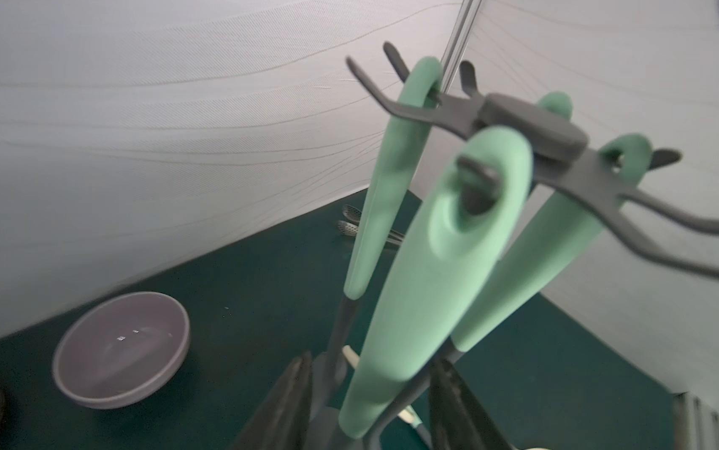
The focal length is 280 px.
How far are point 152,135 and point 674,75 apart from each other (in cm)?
74.5

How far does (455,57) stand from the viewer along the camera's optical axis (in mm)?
617

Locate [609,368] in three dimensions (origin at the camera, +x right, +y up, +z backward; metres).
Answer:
(0.477, -0.255, -0.531)

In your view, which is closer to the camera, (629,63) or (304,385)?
(304,385)

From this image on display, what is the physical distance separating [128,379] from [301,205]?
366 millimetres

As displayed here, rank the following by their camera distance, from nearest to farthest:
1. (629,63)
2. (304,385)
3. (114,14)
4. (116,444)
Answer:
(304,385), (114,14), (116,444), (629,63)

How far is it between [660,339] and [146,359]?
85.0cm

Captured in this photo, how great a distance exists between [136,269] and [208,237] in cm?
10.1

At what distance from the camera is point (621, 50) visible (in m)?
0.443

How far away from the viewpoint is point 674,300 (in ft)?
1.623

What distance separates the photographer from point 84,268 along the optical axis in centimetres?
38.5

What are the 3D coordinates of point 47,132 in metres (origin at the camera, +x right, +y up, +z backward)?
(-0.301, 0.084, -0.283)

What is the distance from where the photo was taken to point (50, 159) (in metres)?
0.297

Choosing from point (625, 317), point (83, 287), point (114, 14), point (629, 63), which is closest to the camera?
point (114, 14)

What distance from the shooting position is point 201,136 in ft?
1.258

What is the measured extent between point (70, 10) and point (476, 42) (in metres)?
0.644

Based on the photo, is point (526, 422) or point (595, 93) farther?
point (595, 93)

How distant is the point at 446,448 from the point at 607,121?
0.627 metres

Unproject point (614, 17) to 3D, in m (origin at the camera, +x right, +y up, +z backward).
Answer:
(0.418, 0.319, -0.437)

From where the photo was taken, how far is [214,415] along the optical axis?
0.346 m

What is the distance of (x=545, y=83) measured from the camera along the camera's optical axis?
0.532m

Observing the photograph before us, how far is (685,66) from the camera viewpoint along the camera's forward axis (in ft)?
1.313

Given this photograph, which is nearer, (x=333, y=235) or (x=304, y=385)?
(x=304, y=385)
